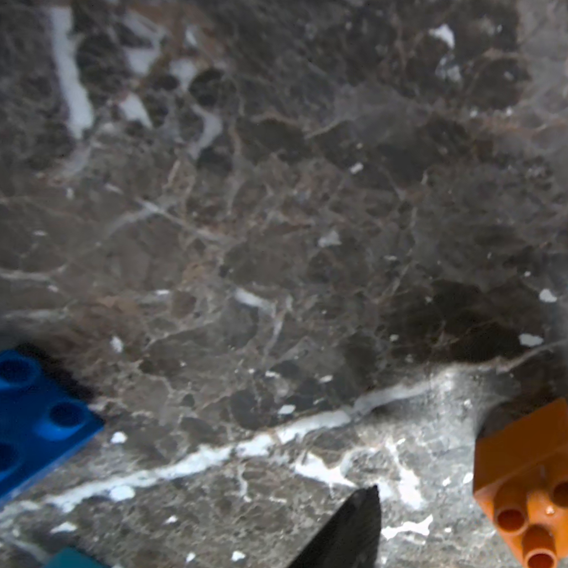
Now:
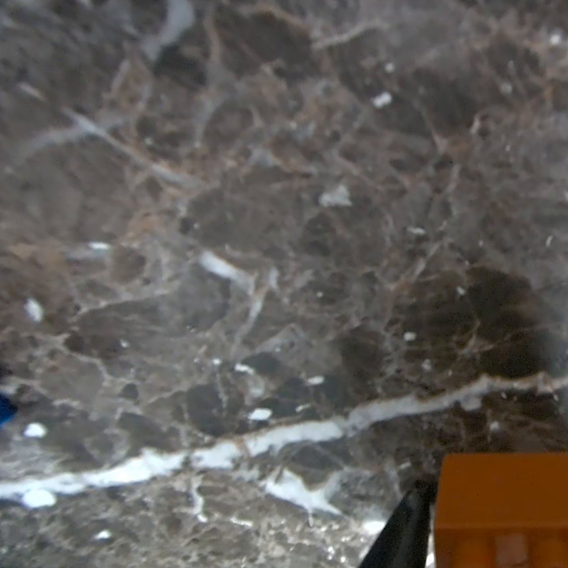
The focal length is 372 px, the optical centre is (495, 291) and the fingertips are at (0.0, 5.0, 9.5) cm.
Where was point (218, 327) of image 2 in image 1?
[251, 344]
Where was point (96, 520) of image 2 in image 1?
[166, 507]
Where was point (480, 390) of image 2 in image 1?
[453, 375]
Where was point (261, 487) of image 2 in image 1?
[291, 468]
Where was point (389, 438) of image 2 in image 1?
[387, 420]
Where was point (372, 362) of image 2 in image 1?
[368, 360]
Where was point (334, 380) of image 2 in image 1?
[340, 377]
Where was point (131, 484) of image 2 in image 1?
[191, 475]
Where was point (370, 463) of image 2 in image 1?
[374, 441]
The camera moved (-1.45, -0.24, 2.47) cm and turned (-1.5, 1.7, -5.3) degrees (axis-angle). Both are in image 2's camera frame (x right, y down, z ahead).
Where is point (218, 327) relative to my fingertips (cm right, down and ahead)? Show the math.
In image 1: (251, 344)
Lens distortion: small, but non-square pixels can throw off triangulation
Estimated depth: about 8.1 cm
Right of the camera = (x - centre x) * depth / focal length = (218 - 495) * 8.1 / 372 = -6.0 cm
Down from the camera = (y - centre y) * depth / focal length = (327 - 291) * 8.1 / 372 = 0.8 cm
Offset = (right, down, depth) - fingertips = (-6.0, 0.8, 8.1) - (0.0, 5.0, 9.5) = (-6.0, -4.2, -1.4) cm
Between the fingers? no
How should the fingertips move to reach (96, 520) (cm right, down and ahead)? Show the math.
In image 1: (166, 507)
Lens distortion: small
Corrected for the turn = (166, 507) rotated by (1.5, -1.7, 5.3) degrees = (132, 468)
Disparity in y = 468 - 520 = -52 px
Pixels from centre = 468 - 291 = 177 px
Depth = (focal length * move down - pixels from centre * move ahead) / disparity = (372 * (-0.24) - 177 * 2.47) / (-52) = (-89.28 - 437.19) / (-52) = -526.47 / (-52) = 10.1 cm
Right of the camera: about -10.9 cm
Down from the camera: about 5.8 cm
Offset = (right, down, depth) - fingertips = (-10.9, 5.8, 10.1) - (0.0, 5.0, 9.5) = (-10.9, 0.8, 0.6) cm
Between the fingers? no
